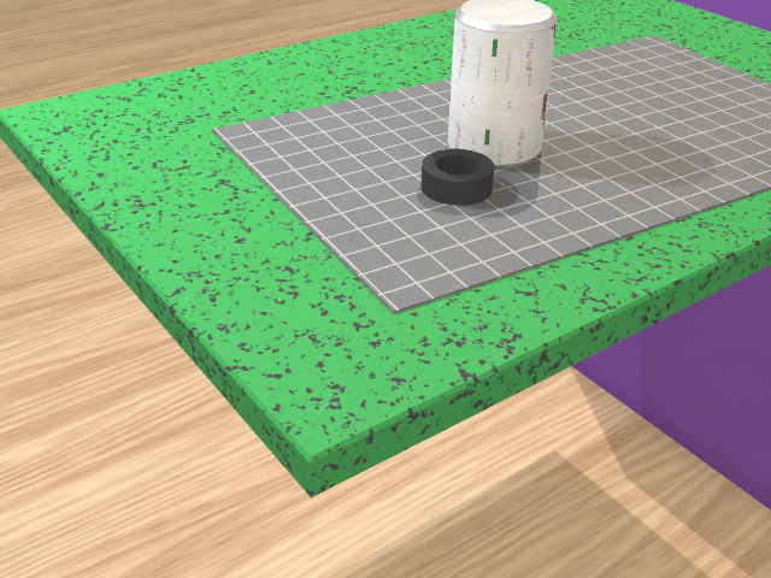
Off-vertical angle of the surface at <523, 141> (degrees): 0
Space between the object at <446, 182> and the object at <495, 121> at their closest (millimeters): 13
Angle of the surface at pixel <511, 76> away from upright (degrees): 0
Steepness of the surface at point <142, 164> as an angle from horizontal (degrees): 0
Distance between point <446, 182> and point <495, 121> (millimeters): 71
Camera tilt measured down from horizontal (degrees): 34
